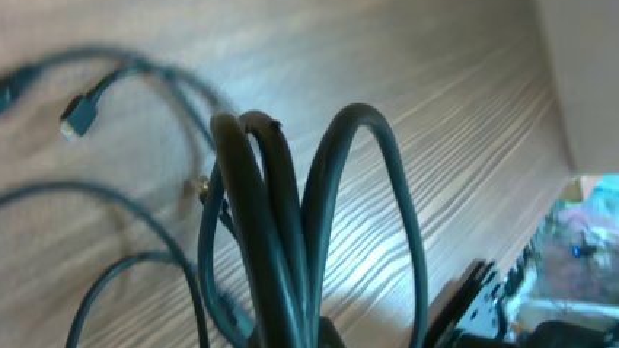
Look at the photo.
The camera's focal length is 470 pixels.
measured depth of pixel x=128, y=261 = 29.6 cm
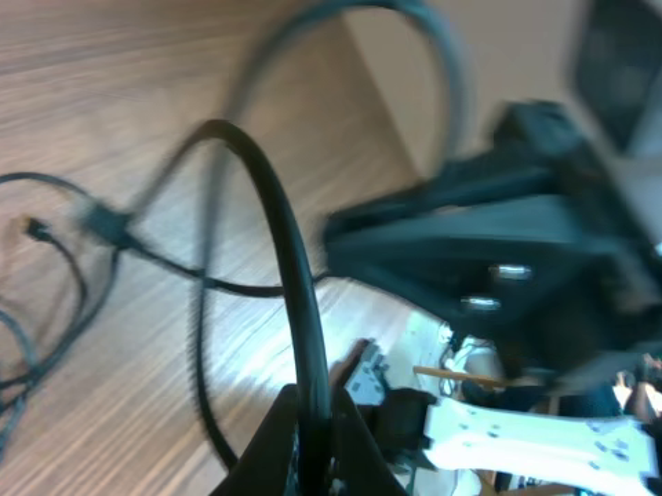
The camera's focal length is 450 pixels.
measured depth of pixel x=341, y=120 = 76.7 cm
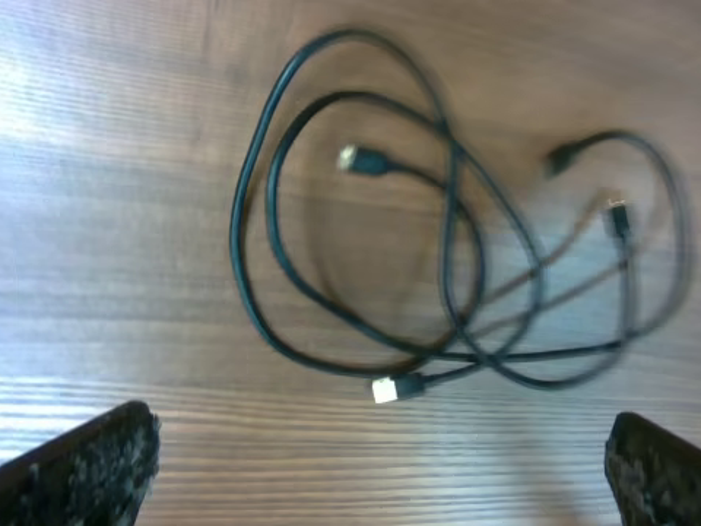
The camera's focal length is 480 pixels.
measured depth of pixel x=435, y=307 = 30.0 cm
